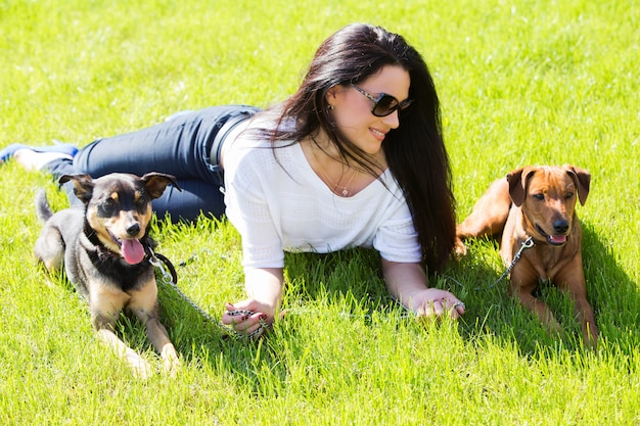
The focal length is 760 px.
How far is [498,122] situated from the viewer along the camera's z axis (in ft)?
20.9

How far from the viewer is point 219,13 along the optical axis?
938 centimetres

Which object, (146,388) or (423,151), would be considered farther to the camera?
(423,151)

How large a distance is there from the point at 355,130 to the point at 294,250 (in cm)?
103

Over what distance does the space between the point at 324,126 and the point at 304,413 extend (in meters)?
1.58

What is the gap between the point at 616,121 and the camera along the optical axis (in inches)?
242

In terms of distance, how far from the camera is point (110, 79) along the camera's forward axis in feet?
26.2

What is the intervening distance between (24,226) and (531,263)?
348 centimetres

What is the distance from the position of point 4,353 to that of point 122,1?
7.08m

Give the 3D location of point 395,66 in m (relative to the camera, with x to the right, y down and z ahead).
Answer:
(0.40, -0.78, 4.06)

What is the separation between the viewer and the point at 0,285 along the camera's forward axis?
4723mm

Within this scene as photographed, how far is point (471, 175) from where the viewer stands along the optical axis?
5.65 meters

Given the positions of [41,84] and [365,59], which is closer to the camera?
[365,59]

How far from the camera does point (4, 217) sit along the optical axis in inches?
214

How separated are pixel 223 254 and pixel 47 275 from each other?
111cm

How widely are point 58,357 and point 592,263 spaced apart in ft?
10.2

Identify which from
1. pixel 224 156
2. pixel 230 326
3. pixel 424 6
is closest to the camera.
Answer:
pixel 230 326

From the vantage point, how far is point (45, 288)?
4.66 m

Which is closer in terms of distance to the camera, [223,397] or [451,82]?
[223,397]

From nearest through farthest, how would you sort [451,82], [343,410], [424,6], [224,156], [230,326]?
1. [343,410]
2. [230,326]
3. [224,156]
4. [451,82]
5. [424,6]

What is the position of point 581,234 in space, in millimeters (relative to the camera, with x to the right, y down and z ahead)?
(1604, 132, 4684)

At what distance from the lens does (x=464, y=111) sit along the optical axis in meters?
6.59

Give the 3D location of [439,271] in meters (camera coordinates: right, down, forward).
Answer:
(0.72, 0.35, 4.62)
